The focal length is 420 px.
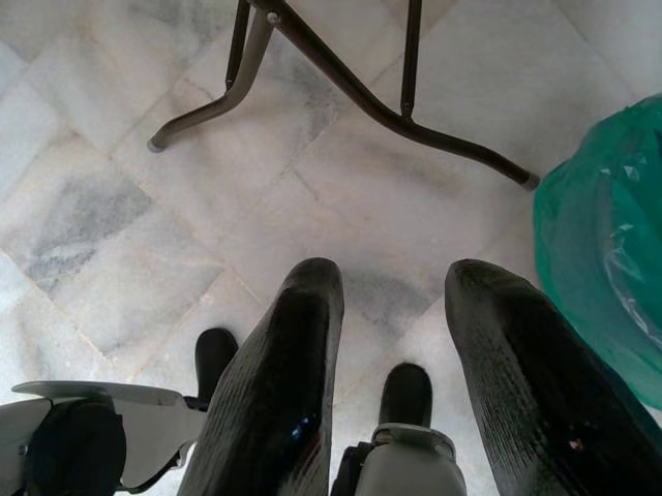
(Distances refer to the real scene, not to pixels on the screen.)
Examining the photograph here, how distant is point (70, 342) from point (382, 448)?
0.619 meters

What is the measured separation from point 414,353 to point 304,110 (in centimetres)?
44.3

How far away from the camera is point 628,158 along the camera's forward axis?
35.8 cm

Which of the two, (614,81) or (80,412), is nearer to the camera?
(80,412)

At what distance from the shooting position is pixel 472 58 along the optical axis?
0.699 m

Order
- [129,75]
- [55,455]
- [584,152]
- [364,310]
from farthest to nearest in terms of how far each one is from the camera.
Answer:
[129,75] → [364,310] → [584,152] → [55,455]

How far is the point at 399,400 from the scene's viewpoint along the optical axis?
591mm

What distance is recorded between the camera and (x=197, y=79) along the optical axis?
0.763 m

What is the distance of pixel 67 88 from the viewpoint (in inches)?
31.77

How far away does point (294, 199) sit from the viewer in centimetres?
69.5

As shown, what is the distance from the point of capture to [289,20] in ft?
1.226

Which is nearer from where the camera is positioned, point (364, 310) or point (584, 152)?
point (584, 152)

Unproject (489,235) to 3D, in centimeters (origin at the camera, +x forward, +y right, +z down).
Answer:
(64.7, 24.7, -1.5)

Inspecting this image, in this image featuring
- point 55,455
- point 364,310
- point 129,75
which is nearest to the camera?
point 55,455

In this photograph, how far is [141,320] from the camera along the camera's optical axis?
2.284ft

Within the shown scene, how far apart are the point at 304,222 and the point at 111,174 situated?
0.374m

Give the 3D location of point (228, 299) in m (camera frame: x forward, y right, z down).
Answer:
(0.682, -0.169, 0.089)

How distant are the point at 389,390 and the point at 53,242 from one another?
640mm

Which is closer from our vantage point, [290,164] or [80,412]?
[80,412]

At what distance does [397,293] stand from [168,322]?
0.380 meters

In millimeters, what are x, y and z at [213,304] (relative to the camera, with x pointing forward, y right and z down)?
(684, -193, 97)

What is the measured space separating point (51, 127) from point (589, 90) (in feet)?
3.162

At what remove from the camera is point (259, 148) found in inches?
28.31
